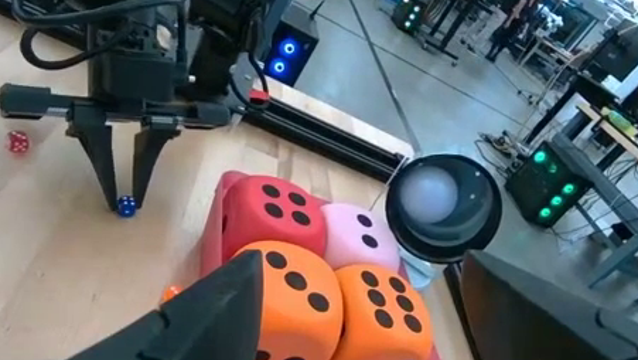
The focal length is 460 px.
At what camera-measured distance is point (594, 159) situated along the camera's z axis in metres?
3.541

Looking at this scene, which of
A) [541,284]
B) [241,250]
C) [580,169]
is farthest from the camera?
[580,169]

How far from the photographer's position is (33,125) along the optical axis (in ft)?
1.447

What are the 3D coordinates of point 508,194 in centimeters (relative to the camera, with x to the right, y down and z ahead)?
(146.5, 11.6, 352.4)

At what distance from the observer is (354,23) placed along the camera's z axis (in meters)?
5.018

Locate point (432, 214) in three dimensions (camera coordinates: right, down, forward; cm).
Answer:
(11.4, 3.5, 45.9)

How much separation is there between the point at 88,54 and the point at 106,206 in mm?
133

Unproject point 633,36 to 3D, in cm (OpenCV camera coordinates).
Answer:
(239.4, -109.2, 347.2)

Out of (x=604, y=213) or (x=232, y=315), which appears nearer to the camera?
(x=232, y=315)

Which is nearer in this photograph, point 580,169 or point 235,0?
point 235,0

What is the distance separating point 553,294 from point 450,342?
44.7cm

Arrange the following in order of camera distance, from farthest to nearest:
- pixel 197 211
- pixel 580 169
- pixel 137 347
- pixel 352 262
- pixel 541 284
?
pixel 580 169
pixel 197 211
pixel 352 262
pixel 541 284
pixel 137 347

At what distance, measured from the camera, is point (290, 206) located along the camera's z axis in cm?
39.7

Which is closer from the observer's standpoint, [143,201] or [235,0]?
[143,201]

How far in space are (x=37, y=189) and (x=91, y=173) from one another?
52 mm

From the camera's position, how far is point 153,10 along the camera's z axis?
1.192 ft

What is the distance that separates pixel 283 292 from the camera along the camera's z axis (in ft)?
1.021

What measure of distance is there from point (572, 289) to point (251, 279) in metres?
3.169

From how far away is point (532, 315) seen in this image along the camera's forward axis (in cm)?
7.6

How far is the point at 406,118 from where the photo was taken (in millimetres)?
3520

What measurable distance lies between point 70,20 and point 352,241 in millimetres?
270

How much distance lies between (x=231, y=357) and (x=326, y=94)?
314.3 centimetres

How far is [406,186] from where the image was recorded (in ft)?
1.491
